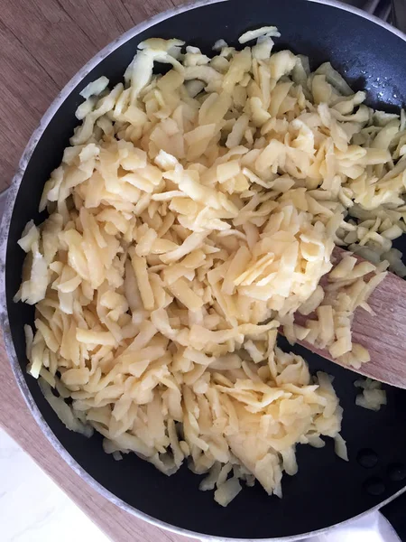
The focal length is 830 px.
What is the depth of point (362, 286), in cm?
38.8
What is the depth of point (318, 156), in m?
0.376
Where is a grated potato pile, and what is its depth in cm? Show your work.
Location: (210, 258)
Edge pixels: (149, 461), (275, 31)
Apparent size = sqrt((275 - 149)^2 + (461 - 31)^2) = 448 px
Actual size: about 20.0 cm
Distance = focal length * actual size / apparent size = 830 * 20.0 / 448 = 37.1 cm
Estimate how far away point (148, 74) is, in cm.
35.5
